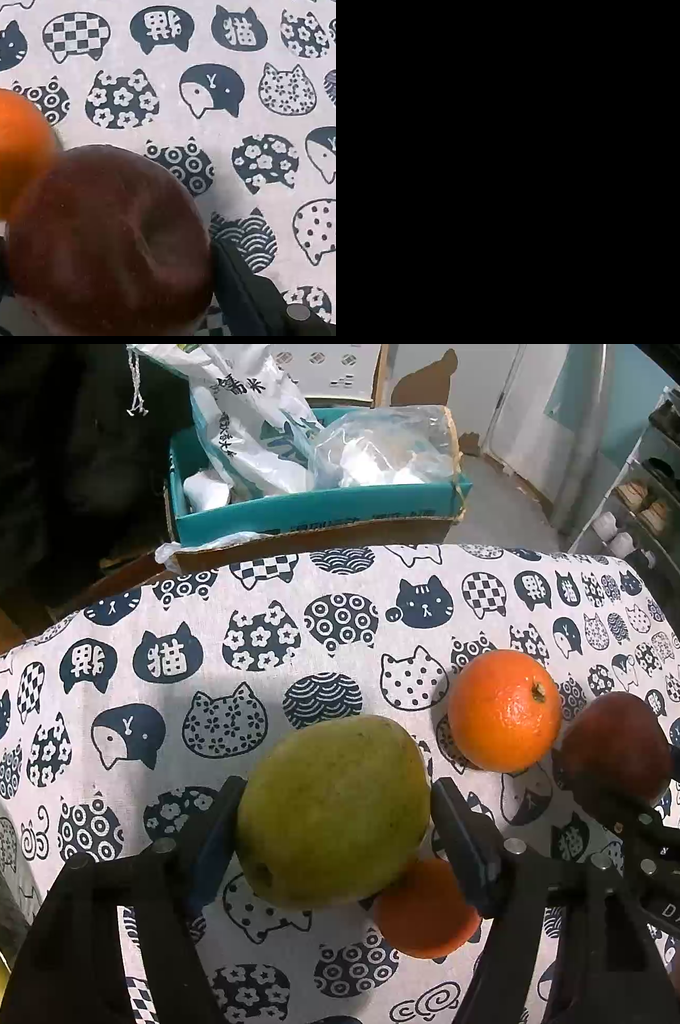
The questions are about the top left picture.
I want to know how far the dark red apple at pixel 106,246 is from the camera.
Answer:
0.088 metres
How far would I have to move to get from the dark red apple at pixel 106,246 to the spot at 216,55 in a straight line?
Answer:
0.149 metres
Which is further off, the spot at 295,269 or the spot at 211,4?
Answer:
The spot at 211,4
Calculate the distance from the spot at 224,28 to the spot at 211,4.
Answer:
0.019 metres
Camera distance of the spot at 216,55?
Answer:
0.197 metres
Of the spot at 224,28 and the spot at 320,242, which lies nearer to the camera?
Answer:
The spot at 320,242
